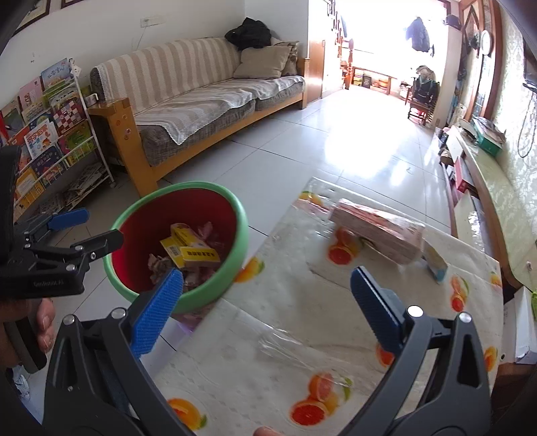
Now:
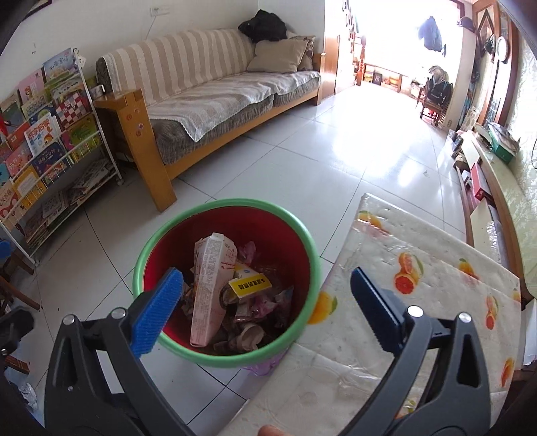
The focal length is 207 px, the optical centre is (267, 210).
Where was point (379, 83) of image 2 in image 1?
[368, 86]
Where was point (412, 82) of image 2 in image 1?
[401, 84]
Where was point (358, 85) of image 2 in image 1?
[346, 88]
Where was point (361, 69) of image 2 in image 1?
[349, 72]
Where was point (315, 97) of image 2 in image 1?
[301, 101]
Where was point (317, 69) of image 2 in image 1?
[301, 74]
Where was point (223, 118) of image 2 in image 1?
[205, 123]
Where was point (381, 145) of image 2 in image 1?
[364, 144]
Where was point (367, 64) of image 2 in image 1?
[355, 68]
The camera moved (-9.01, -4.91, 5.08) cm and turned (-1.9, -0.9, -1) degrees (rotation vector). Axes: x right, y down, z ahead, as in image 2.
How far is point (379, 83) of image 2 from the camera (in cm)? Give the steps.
Match in image 1: (368, 86)
Lens distortion: too large to triangulate
Depth: about 332.4 cm
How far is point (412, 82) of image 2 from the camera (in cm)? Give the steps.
Match in image 1: (401, 84)
Lens distortion: too large to triangulate
Depth: about 283.9 cm
